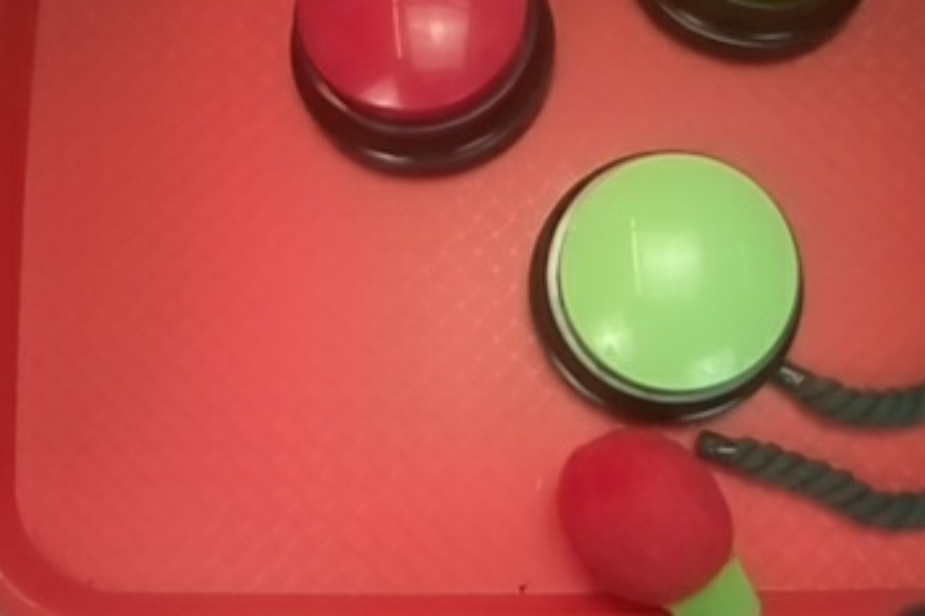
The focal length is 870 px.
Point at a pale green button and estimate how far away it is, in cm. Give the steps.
Position in the image: (677, 263)
Edges: (554, 277), (797, 277)
Span in pixels = 797 − 554 = 243 px
Actual span ≈ 7.3 cm
Distance = focal length × actual span ÷ span in pixels = 870 × 7.3 ÷ 243 = 26.1 cm
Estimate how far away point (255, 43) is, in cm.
29.3
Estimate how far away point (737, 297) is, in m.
0.26
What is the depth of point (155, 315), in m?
0.28
